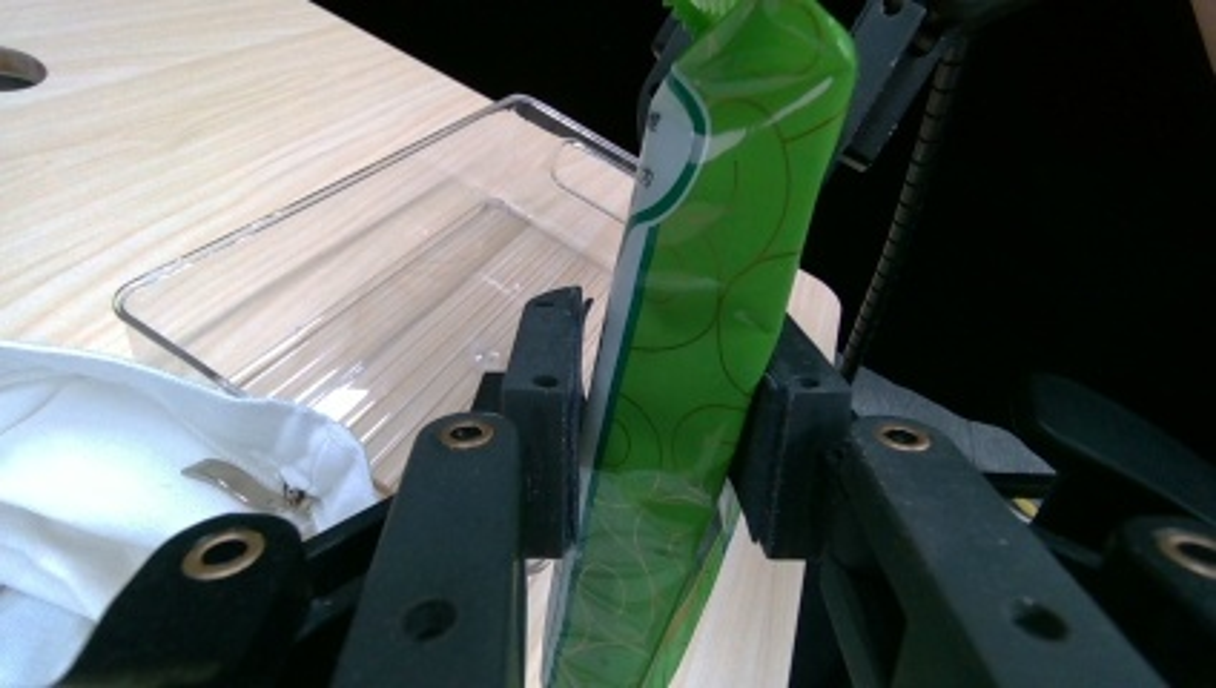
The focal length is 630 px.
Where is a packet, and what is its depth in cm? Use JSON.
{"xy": [749, 107], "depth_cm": 7.2}
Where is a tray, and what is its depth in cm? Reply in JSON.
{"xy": [339, 311], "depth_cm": 31.5}
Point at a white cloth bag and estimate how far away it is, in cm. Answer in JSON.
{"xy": [107, 422], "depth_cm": 16.7}
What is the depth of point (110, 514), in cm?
15.7
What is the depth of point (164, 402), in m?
0.16
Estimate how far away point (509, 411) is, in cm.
8.1
